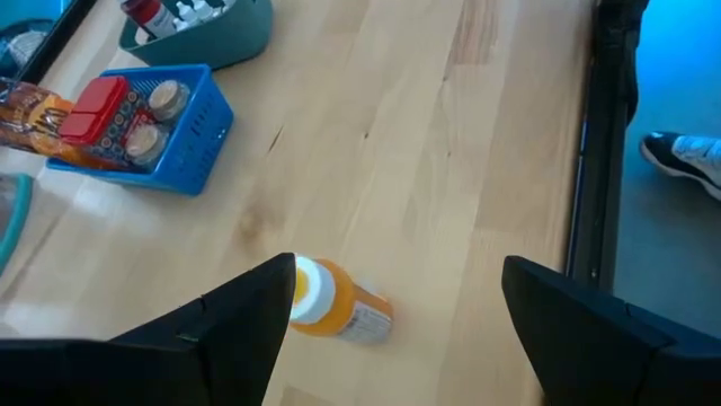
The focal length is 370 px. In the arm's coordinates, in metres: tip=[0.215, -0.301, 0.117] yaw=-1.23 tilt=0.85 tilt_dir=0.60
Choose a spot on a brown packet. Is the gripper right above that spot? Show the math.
Brown packet: at (28, 113)
Where the gripper would land: (441, 329)
Error right in the picture ≈ -0.334 m
Error up in the picture ≈ 0.185 m
Picture right, in the arm's axes = (cos(yaw), sin(yaw)) = (cos(-1.23), sin(-1.23)) = (0.334, -0.942)
Picture up, in the arm's axes = (-sin(yaw), cos(yaw)) = (0.942, 0.334)
Move = error right * picture right + error up * picture up = -0.334 * (0.334, -0.942) + 0.185 * (0.942, 0.334) = (0.063, 0.376) m
Target = tip + move = (0.215, -0.301) + (0.063, 0.376) = (0.278, 0.075) m
Distance to move = sqrt(0.063^2 + 0.376^2) = 0.381 m
Lined up (within 0.02 m)? 0.381 >= 0.02, so no
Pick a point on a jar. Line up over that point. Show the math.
Jar: at (339, 305)
Where the gripper would land: (441, 329)
Error right in the picture ≈ -0.038 m
Error up in the picture ≈ 0.002 m
Picture right, in the arm's axes = (cos(yaw), sin(yaw)) = (cos(-1.23), sin(-1.23)) = (0.334, -0.942)
Picture up, in the arm's axes = (-sin(yaw), cos(yaw)) = (0.942, 0.334)
Move = error right * picture right + error up * picture up = -0.038 * (0.334, -0.942) + 0.002 * (0.942, 0.334) = (-0.011, 0.036) m
Target = tip + move = (0.215, -0.301) + (-0.011, 0.036) = (0.204, -0.265) m
Distance to move = sqrt((-0.011)^2 + 0.036^2) = 0.038 m
Already lined up (within 0.02 m)? 0.038 >= 0.02, so no
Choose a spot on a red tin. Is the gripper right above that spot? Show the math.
Red tin: at (94, 107)
Where the gripper would land: (441, 329)
Error right in the picture ≈ -0.253 m
Error up in the picture ≈ 0.172 m
Picture right, in the arm's axes = (cos(yaw), sin(yaw)) = (cos(-1.23), sin(-1.23)) = (0.334, -0.942)
Picture up, in the arm's axes = (-sin(yaw), cos(yaw)) = (0.942, 0.334)
Move = error right * picture right + error up * picture up = -0.253 * (0.334, -0.942) + 0.172 * (0.942, 0.334) = (0.078, 0.296) m
Target = tip + move = (0.215, -0.301) + (0.078, 0.296) = (0.293, -0.005) m
Distance to move = sqrt(0.078^2 + 0.296^2) = 0.306 m
Lined up (within 0.02 m)? 0.306 >= 0.02, so no
